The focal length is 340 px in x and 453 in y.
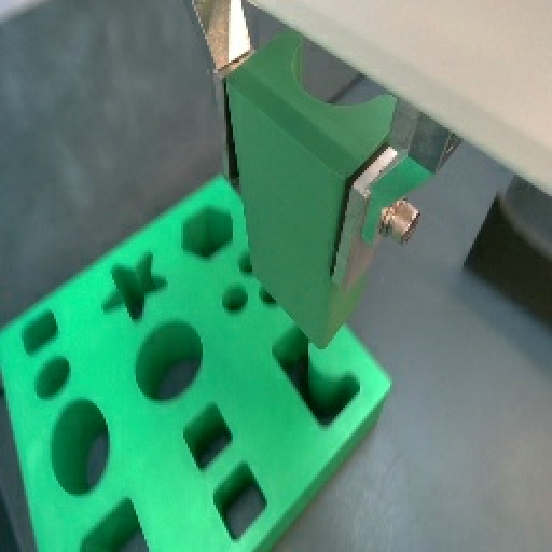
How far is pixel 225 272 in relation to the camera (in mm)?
299

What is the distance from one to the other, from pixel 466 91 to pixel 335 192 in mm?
54

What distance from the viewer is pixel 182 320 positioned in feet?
0.914

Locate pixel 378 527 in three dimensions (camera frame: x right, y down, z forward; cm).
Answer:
(8.0, 13.6, 24.5)

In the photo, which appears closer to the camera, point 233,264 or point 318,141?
point 318,141

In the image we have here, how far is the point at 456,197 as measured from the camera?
39.2 cm

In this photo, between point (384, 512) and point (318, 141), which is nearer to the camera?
point (318, 141)

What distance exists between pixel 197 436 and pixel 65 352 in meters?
0.120

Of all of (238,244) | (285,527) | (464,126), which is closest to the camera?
(464,126)

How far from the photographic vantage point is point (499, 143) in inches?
2.51

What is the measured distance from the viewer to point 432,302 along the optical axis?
32.9 centimetres

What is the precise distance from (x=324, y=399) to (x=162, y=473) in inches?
4.98

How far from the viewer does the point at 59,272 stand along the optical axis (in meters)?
0.332

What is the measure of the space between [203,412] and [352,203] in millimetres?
178

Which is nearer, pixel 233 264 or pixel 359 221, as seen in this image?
pixel 359 221

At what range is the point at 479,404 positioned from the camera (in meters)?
0.281

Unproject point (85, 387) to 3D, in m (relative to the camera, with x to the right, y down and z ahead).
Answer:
(-0.140, 0.062, 0.255)

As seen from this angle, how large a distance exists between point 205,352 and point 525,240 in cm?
27.9

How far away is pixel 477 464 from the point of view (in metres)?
0.259

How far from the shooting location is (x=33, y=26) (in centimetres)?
31.4

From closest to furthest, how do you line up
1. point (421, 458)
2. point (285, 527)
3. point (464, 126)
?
point (464, 126) → point (285, 527) → point (421, 458)

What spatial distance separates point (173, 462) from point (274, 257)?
0.436ft

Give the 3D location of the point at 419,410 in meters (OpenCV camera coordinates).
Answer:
(0.126, 0.083, 0.282)
